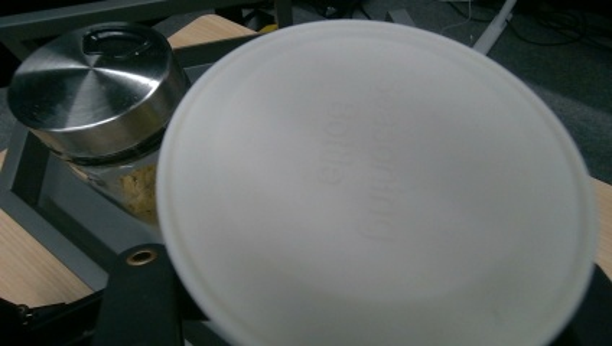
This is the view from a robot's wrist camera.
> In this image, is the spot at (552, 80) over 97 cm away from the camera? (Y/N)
Y.
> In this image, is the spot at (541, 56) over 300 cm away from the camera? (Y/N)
N.
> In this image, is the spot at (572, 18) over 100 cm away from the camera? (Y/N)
Y.
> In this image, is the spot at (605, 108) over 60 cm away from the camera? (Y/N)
Y.
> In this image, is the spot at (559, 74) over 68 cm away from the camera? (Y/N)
Y.
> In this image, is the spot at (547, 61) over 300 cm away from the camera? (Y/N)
N.
